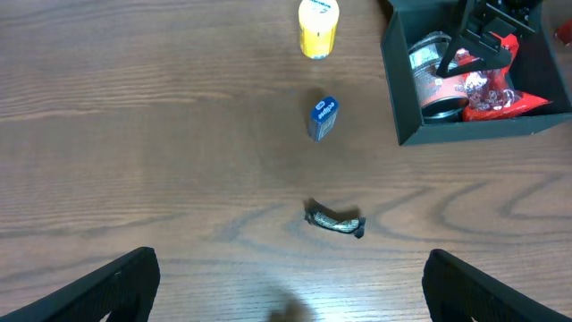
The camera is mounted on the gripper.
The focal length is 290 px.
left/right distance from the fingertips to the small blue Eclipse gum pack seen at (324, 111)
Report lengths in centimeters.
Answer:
4.8 centimeters to the right.
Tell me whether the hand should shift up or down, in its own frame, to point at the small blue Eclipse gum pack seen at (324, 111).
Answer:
Move the gripper down.
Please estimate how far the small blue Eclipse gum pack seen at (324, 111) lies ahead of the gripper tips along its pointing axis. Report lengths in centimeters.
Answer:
29.4 centimeters forward.
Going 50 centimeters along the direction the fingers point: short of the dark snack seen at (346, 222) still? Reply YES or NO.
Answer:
NO
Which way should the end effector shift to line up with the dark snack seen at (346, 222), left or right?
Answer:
My answer: right.
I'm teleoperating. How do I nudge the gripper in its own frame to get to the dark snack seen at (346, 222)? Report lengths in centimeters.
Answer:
You'd move 7.8 centimeters to the right, 17.0 centimeters down and 24.0 centimeters forward.
